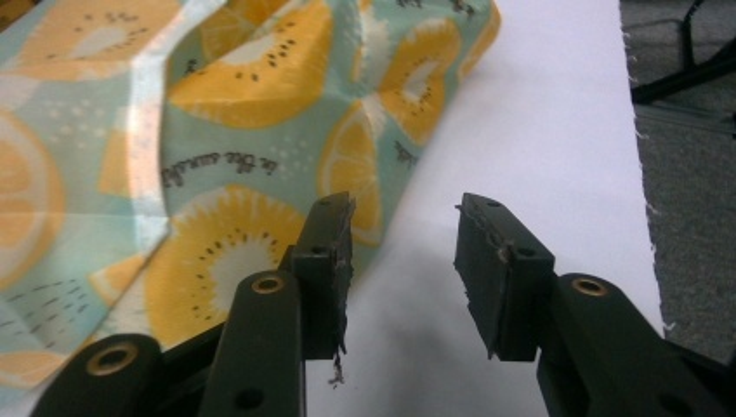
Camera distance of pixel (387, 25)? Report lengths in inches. That's 4.5 inches.
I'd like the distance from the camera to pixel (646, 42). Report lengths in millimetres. 1249 millimetres or so.
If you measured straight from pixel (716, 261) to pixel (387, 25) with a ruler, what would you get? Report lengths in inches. Close to 40.9 inches.
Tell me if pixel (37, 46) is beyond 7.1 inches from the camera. nope
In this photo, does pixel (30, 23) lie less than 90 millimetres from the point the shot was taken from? nope
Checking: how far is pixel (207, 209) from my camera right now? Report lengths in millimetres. It's 95 millimetres away.
